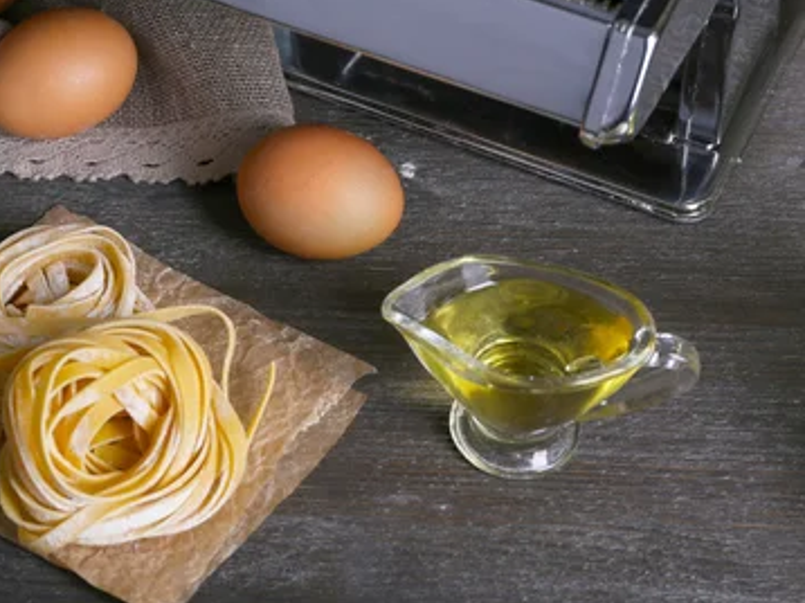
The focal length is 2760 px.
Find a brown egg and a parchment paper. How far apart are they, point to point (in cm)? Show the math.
Brown egg: pixel (320, 192), depth ≈ 93.9 cm
Parchment paper: pixel (156, 559), depth ≈ 87.3 cm
Gap in the image plane ≈ 12.9 cm
Depth gap = 93.9 - 87.3 = 6.6 cm
Straight-line distance = √(gap in the image plane² + depth gap²) = √(12.9² + 6.6²) = 14.5 cm
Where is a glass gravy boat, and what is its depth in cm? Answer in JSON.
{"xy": [534, 356], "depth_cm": 90.3}
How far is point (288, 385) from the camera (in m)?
0.920
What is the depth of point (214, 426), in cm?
89.1
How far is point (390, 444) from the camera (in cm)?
91.1
